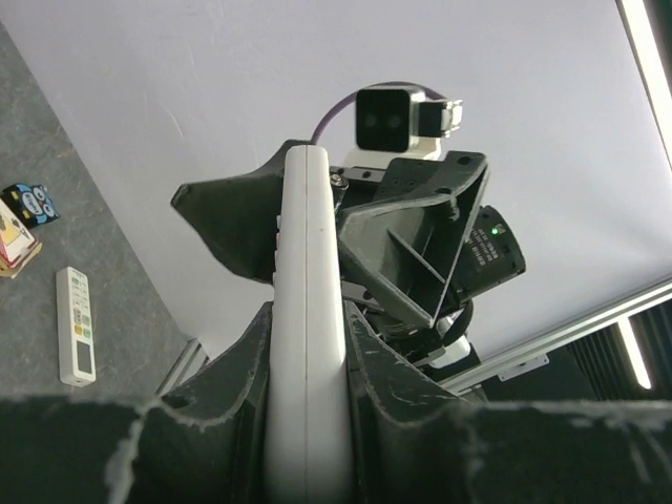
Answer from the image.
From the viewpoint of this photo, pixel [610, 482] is 3.1 centimetres away.
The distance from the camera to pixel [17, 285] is 47.8 centimetres.
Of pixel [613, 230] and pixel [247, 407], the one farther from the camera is pixel [613, 230].
